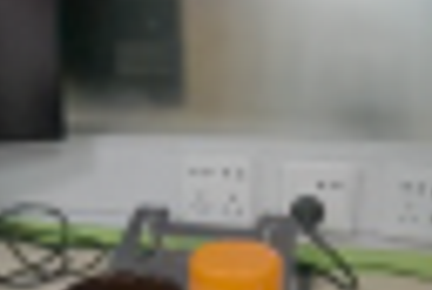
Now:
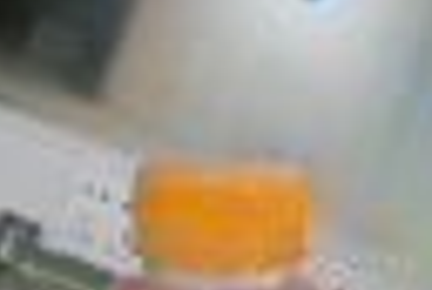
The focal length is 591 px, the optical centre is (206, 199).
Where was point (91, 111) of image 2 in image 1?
[179, 114]
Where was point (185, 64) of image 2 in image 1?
[233, 54]
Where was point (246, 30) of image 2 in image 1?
[267, 13]
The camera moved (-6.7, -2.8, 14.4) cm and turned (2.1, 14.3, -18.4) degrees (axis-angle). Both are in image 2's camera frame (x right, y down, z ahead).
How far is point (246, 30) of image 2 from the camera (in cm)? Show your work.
In image 1: (267, 13)
Lens distortion: too large to triangulate
Estimated depth ≈ 51.2 cm
